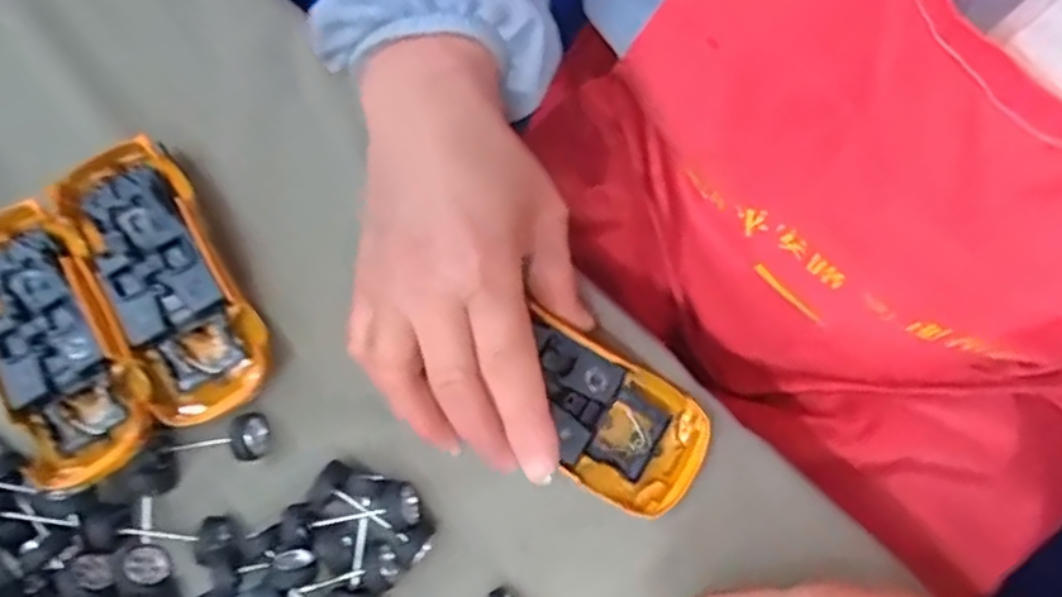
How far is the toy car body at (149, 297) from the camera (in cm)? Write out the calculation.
Edges: (103, 152), (233, 412)
Real size ≈ 13.2 cm
Size in pixels = sqrt((233 - 103)^2 + (412 - 152)^2) = 291 px
Focal length ≈ 770 px
Distance from the camera = focal length * real size / size in pixels = 770 * 13.2 / 291 = 34.9 cm
